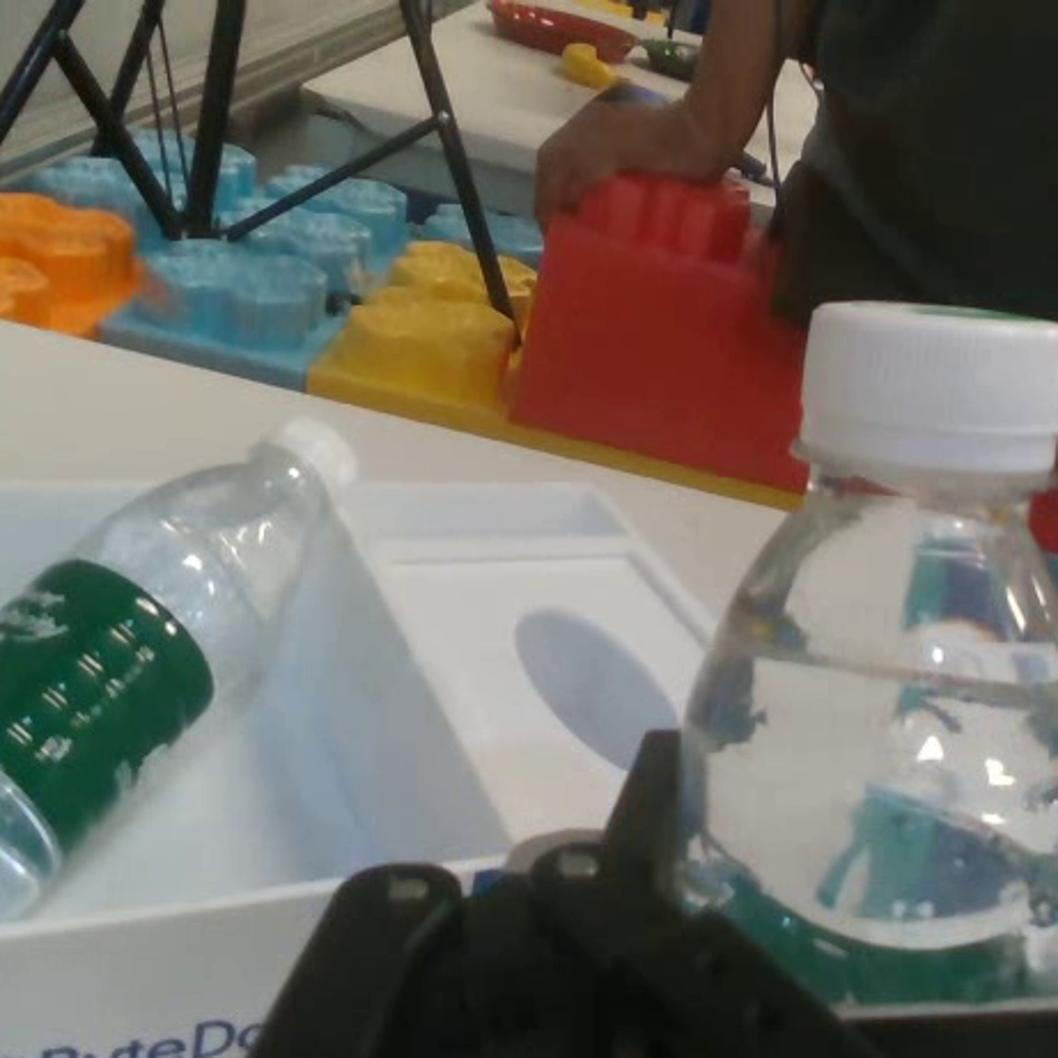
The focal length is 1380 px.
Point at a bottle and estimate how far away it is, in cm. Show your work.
Position in the image: (28, 733)
Opposite edges: (24, 595), (172, 742)
Span in the image = √((172 − 24)² + (742 − 595)²) = 209 px
Actual span ≈ 5.6 cm
Depth = focal length × actual span / span in the image = 1380 × 5.6 / 209 = 37.0 cm
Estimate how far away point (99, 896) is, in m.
0.394
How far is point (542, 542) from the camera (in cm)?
47.9
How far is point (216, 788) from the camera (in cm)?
44.5
